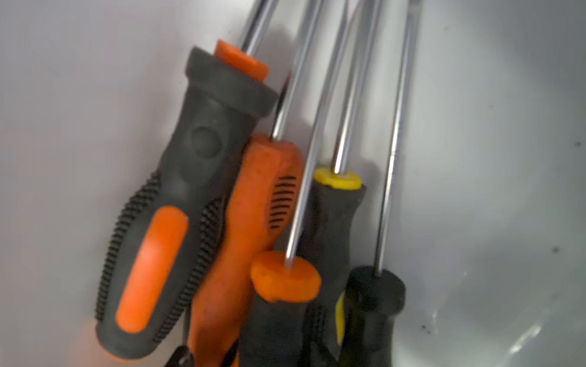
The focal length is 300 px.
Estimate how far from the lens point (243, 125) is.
In this image, the depth of point (243, 125) is roughly 81 mm.
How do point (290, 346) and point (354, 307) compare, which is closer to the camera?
Of the two, point (290, 346) and point (354, 307), the one nearest the camera is point (290, 346).
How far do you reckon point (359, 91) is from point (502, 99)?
In the real scene, point (359, 91) and point (502, 99) are separated by 42 mm, point to point.
